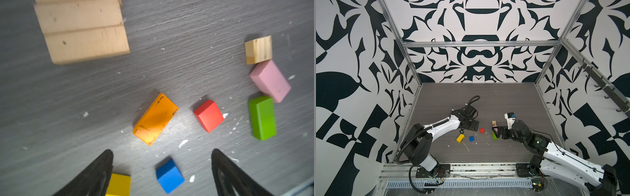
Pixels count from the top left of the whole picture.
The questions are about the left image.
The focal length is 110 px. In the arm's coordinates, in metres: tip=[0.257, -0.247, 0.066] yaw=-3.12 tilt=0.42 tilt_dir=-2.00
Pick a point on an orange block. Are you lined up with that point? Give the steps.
Orange block: pixel (155, 118)
Going straight down, the gripper lands at: (152, 135)
Error right in the picture ≈ 0.004 m
Error up in the picture ≈ 0.019 m
Picture right, in the arm's axes = (cos(yaw), sin(yaw)) = (cos(-3.12), sin(-3.12)) = (-1.000, -0.022)
Picture up, in the arm's axes = (-sin(yaw), cos(yaw)) = (0.022, -1.000)
Move = error right × picture right + error up × picture up = 0.004 × (-1.000, -0.022) + 0.019 × (0.022, -1.000) = (-0.004, -0.019) m
Target = tip + move = (0.257, -0.247) + (-0.004, -0.019) = (0.253, -0.266) m
Distance to move = √((-0.004)² + (-0.019)²) = 0.019 m
Lined up (within 0.02 m)? 0.019 < 0.02, so yes
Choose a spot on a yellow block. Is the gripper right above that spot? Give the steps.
Yellow block: pixel (119, 184)
Going straight down, the gripper lands at: (152, 135)
Error right in the picture ≈ -0.040 m
Error up in the picture ≈ -0.054 m
Picture right, in the arm's axes = (cos(yaw), sin(yaw)) = (cos(-3.12), sin(-3.12)) = (-1.000, -0.022)
Picture up, in the arm's axes = (-sin(yaw), cos(yaw)) = (0.022, -1.000)
Move = error right × picture right + error up × picture up = -0.040 × (-1.000, -0.022) + (-0.054) × (0.022, -1.000) = (0.039, 0.055) m
Target = tip + move = (0.257, -0.247) + (0.039, 0.055) = (0.296, -0.192) m
Distance to move = √(0.039² + 0.055²) = 0.067 m
Lined up (within 0.02 m)? 0.067 ≥ 0.02, so no
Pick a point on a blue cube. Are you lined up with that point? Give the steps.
Blue cube: pixel (170, 175)
Going straight down, the gripper lands at: (152, 135)
Error right in the picture ≈ 0.023 m
Error up in the picture ≈ -0.055 m
Picture right, in the arm's axes = (cos(yaw), sin(yaw)) = (cos(-3.12), sin(-3.12)) = (-1.000, -0.022)
Picture up, in the arm's axes = (-sin(yaw), cos(yaw)) = (0.022, -1.000)
Move = error right × picture right + error up × picture up = 0.023 × (-1.000, -0.022) + (-0.055) × (0.022, -1.000) = (-0.024, 0.054) m
Target = tip + move = (0.257, -0.247) + (-0.024, 0.054) = (0.233, -0.193) m
Distance to move = √((-0.024)² + 0.054²) = 0.059 m
Lined up (within 0.02 m)? 0.059 ≥ 0.02, so no
